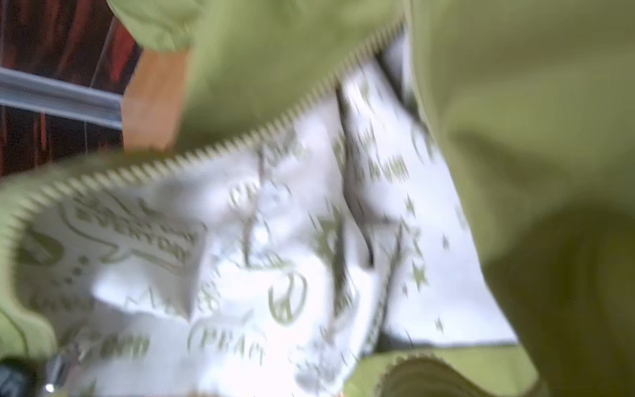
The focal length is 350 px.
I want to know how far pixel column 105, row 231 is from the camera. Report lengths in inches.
approximately 7.4 inches
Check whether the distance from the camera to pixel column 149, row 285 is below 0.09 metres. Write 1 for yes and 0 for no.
0
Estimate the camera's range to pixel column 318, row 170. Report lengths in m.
approximately 0.224 metres
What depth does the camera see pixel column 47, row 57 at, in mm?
approximately 673 millimetres
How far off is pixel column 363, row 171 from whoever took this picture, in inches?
approximately 8.8 inches
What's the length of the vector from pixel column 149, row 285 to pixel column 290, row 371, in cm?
approximately 8.6 centimetres
